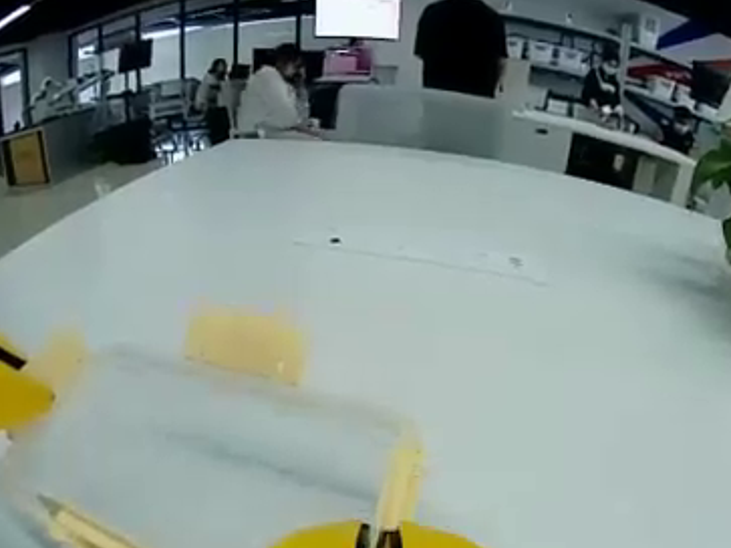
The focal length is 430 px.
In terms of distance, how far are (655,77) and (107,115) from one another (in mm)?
6078

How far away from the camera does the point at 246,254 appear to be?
17.64 inches

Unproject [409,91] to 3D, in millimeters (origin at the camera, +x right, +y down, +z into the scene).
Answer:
(108, -459, 992)

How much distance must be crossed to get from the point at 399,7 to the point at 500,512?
10.224 feet

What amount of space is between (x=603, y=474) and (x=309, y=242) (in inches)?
14.66

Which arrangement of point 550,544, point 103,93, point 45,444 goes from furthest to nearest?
point 103,93 → point 45,444 → point 550,544

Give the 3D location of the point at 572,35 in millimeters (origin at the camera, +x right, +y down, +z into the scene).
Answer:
(2173, -2628, 3645)

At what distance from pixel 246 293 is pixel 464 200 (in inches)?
14.92

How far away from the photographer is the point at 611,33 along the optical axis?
11.448ft

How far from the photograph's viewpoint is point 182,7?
430.4cm

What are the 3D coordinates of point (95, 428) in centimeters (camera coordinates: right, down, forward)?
(-18.0, 9.7, 22.6)

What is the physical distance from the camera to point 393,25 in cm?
262.5

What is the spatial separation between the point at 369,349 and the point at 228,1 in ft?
18.201

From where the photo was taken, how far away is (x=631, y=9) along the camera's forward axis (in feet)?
10.691

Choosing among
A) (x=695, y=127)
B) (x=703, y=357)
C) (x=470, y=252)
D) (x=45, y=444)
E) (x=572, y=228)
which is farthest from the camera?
(x=695, y=127)

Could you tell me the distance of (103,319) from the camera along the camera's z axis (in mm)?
339

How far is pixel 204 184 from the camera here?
0.677 meters

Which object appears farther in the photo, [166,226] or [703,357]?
[166,226]

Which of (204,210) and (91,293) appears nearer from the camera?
(91,293)

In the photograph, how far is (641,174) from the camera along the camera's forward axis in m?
2.653

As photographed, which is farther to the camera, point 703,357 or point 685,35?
point 685,35

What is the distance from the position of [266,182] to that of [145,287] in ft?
1.087

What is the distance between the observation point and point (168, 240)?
48.3 centimetres
